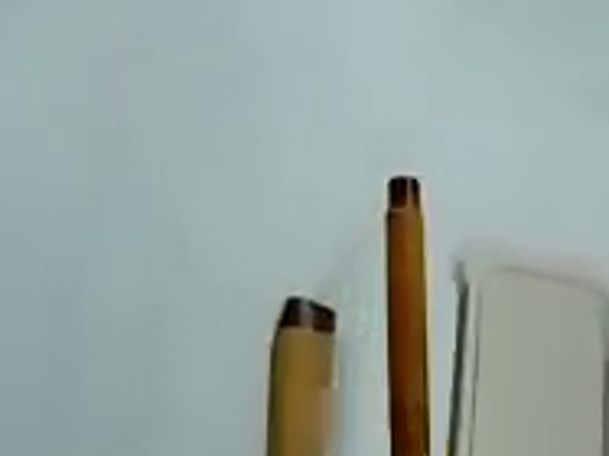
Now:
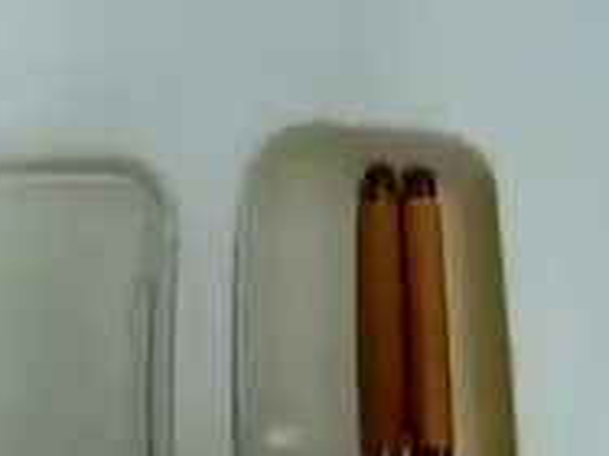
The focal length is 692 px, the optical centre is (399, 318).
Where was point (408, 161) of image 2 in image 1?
out of view
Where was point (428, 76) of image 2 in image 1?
out of view
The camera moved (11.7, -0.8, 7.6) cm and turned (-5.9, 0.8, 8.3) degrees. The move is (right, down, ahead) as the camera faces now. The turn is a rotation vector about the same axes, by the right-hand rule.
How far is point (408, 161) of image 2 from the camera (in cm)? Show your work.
In image 1: out of view, so can't triangulate
Estimated depth ≈ 16.2 cm
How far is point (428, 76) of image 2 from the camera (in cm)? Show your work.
In image 1: out of view, so can't triangulate
Estimated depth ≈ 17.3 cm
